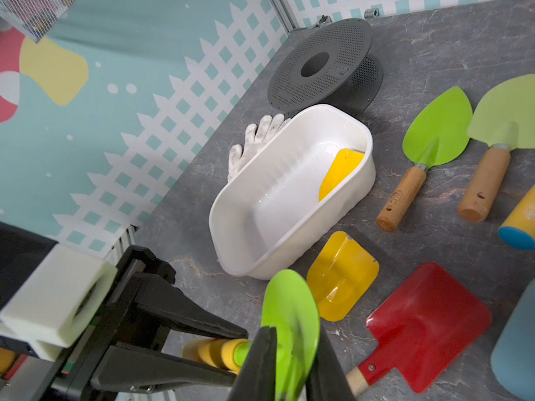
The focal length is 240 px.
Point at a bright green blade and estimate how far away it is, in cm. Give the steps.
Location: (435, 142)
Endpoints: (422, 110), (462, 152)
Size in pixels = √((462 − 422)² + (152 − 110)²) = 58 px
True size ≈ 7.5 cm
Depth = focal length × true size ÷ size in pixels = 240 × 7.5 ÷ 58 = 31.0 cm
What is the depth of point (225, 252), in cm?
33.7
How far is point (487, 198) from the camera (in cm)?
21.8
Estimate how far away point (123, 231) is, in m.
0.677
